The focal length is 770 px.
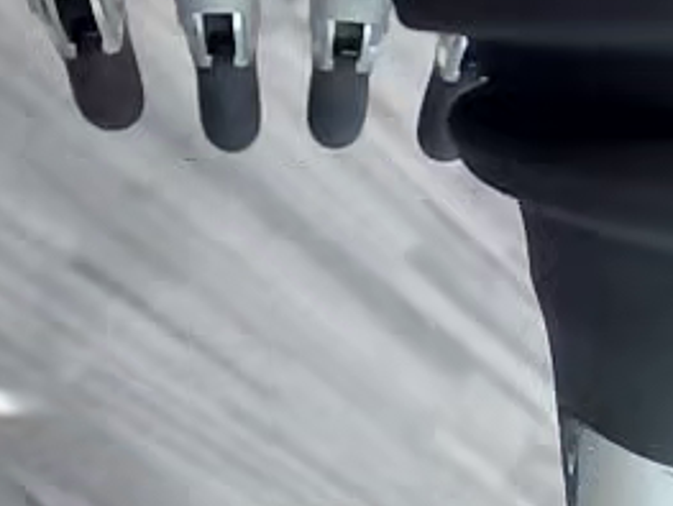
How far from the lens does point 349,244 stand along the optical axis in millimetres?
636

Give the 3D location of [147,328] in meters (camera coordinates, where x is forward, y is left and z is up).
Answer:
(0.553, 0.138, -0.055)

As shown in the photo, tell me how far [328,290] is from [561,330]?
0.544 m

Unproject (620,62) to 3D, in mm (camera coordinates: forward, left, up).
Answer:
(66, -23, 15)

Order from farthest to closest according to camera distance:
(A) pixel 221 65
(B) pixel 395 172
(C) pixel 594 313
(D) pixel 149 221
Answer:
1. (B) pixel 395 172
2. (D) pixel 149 221
3. (A) pixel 221 65
4. (C) pixel 594 313

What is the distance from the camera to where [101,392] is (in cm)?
53.5

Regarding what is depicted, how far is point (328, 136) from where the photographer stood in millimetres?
197

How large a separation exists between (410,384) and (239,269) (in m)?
0.188

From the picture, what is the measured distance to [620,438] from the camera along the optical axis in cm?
7.9

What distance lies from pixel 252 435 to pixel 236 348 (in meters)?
0.071

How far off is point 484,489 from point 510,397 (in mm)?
88

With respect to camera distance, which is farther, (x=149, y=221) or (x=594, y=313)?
(x=149, y=221)

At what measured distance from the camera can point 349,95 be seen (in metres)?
0.186

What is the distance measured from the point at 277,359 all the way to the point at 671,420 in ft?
1.772

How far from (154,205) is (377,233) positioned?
19.1 cm

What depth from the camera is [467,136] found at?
0.272 feet

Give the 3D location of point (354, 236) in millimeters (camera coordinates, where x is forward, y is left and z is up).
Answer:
(639, -15, 13)

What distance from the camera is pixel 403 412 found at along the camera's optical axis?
2.174ft

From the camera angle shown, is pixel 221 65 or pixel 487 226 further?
pixel 487 226

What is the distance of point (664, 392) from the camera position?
0.246 feet

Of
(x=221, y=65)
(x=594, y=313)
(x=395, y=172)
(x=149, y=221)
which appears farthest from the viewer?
(x=395, y=172)

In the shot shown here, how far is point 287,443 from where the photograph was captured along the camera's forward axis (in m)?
0.611

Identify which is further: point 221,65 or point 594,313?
point 221,65
